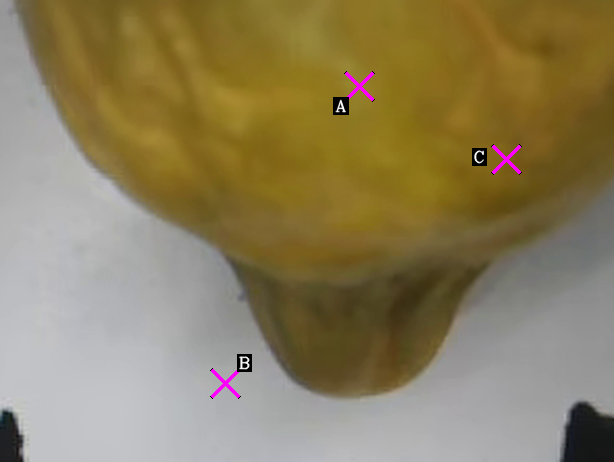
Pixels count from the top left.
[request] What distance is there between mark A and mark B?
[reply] 9.7 cm.
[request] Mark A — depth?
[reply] 9.4 cm.
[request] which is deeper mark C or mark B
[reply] Mark B.
